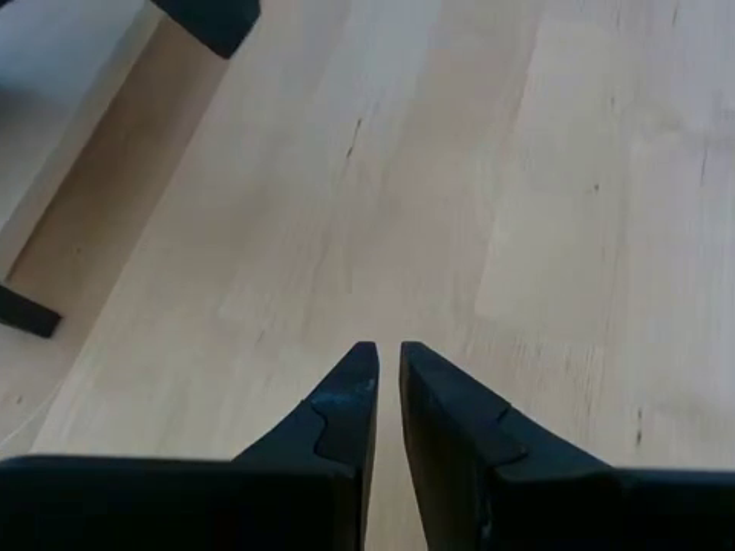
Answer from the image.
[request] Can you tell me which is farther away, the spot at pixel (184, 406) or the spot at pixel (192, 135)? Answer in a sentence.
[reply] For the spot at pixel (184, 406) versus the spot at pixel (192, 135), the deeper object is the spot at pixel (192, 135).
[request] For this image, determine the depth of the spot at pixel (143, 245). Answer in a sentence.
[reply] From the viewpoint of this photo, the spot at pixel (143, 245) is 20.4 centimetres away.
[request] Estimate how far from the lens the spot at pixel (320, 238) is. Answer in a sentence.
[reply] Looking through the camera, the spot at pixel (320, 238) is about 20.3 centimetres away.
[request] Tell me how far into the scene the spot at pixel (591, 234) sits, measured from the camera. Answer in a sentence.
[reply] The spot at pixel (591, 234) has a depth from the camera of 19.9 centimetres.
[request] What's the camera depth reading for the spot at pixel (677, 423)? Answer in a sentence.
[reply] The estimated depth of the spot at pixel (677, 423) from the camera is 17.1 centimetres.
